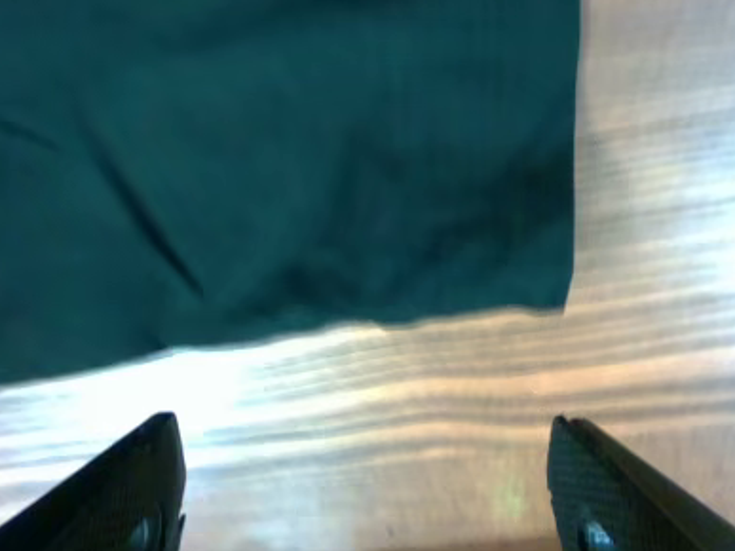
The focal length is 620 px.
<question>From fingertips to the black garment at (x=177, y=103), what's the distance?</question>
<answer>About 17.7 cm.</answer>
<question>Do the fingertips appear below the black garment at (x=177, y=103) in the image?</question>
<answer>Yes.</answer>
